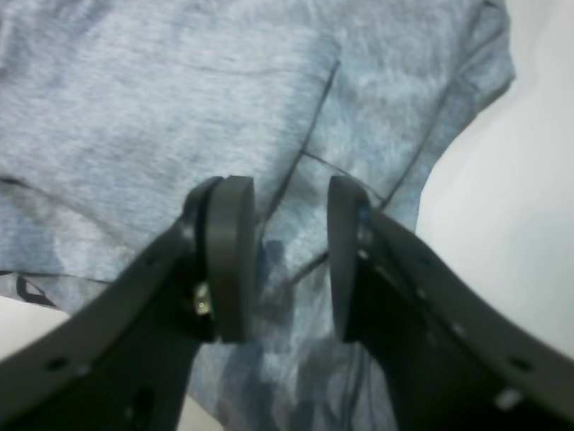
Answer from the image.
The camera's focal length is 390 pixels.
From the viewpoint of this photo, the spot at column 247, row 4 is 176 mm away.
The distance of the spot at column 135, row 91 from the spot at column 193, row 124 is about 36 mm.
The spot at column 135, row 91 lies at roughly 178 mm from the camera.
distance from the spot at column 421, row 31 to the spot at column 45, row 73 is roughly 173 mm
Comparing the spot at column 45, row 73 with the spot at column 291, row 255, the object at greater depth is the spot at column 45, row 73.
The distance from the camera to the spot at column 172, row 36 is 183 mm.
